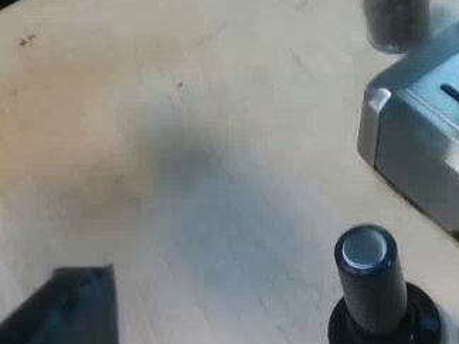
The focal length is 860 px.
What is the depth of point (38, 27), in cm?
60.6
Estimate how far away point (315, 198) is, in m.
0.450
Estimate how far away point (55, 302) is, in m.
0.100
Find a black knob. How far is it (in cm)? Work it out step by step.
Position in the image: (384, 324)
Edges: (328, 339), (414, 286)
Span in the image = sqrt((414 - 328)^2 + (339 - 286)^2) = 101 px
Real span ≈ 4.5 cm
Distance from the camera = focal length * real span / span in the image = 860 * 4.5 / 101 = 38.3 cm
